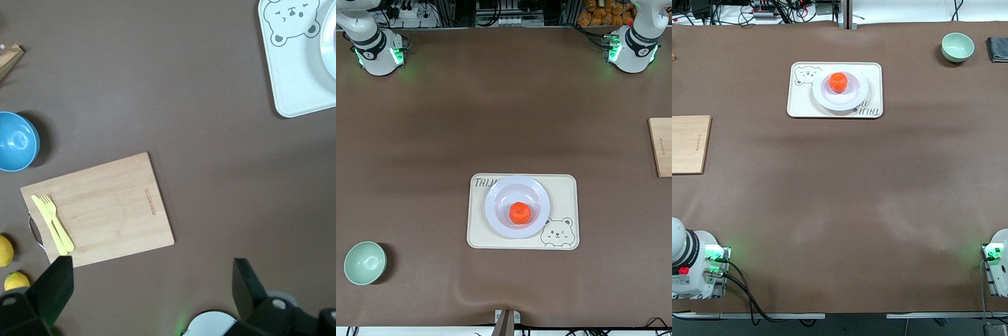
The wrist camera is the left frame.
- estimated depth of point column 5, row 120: 0.619 metres
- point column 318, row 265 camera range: 0.676 metres
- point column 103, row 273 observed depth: 0.713 metres
